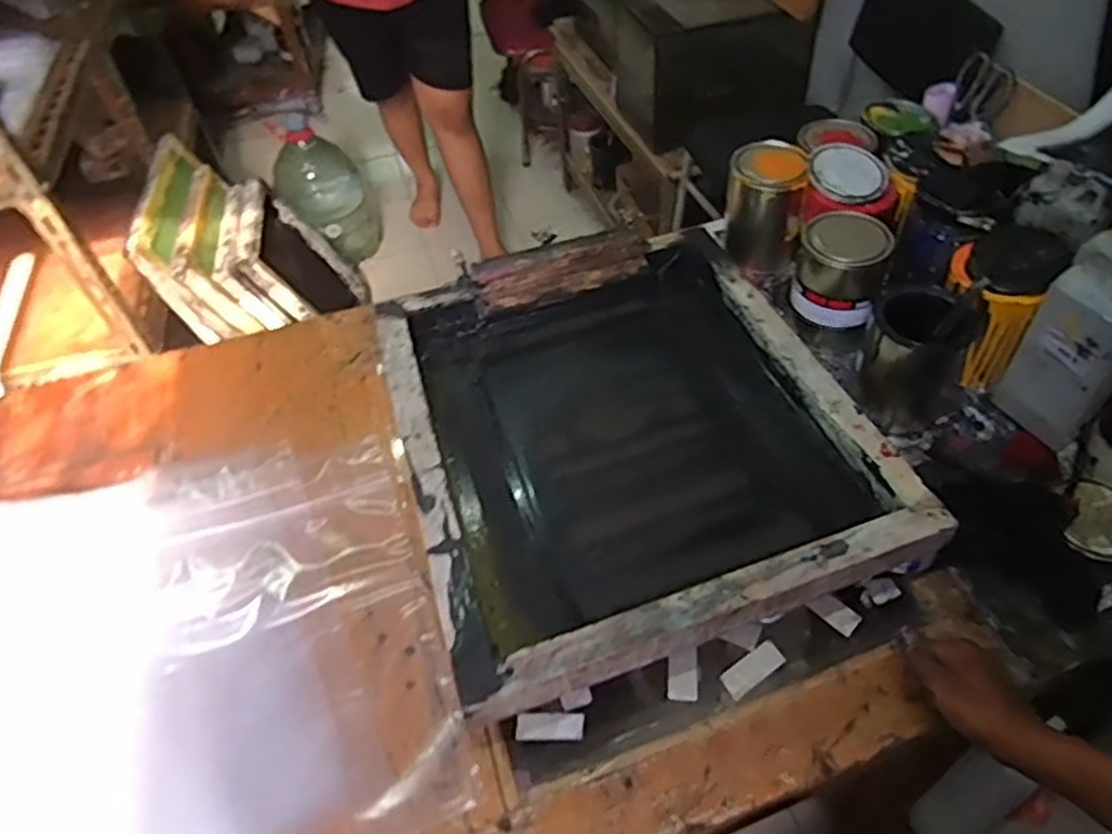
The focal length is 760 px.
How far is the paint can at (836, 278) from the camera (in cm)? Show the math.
Opposite edges: (852, 211), (830, 330)
Real size ≈ 15.1 cm
Apparent size = sqrt((852 - 830)^2 + (330 - 211)^2) = 121 px
Distance from the camera = focal length * real size / apparent size = 760 * 15.1 / 121 = 94.8 cm
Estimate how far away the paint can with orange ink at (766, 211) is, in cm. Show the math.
Opposite edges: (774, 141), (758, 282)
Real size ≈ 20.0 cm
Apparent size = sqrt((774 - 758)^2 + (282 - 141)^2) = 142 px
Distance from the camera = focal length * real size / apparent size = 760 * 20.0 / 142 = 107.0 cm
